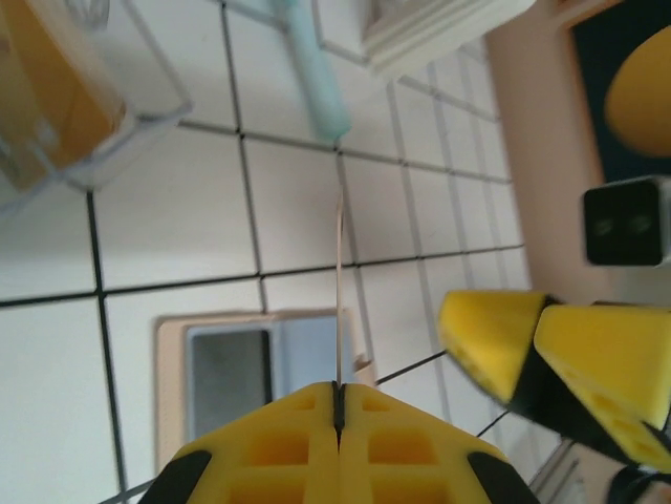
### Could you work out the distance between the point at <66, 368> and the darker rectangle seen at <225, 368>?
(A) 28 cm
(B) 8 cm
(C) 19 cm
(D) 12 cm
(B)

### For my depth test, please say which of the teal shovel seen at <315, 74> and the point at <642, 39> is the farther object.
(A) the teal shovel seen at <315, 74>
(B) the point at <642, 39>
(B)

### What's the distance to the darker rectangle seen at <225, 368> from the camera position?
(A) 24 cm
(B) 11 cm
(A)

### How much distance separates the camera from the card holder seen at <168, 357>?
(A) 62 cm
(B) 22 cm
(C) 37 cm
(B)

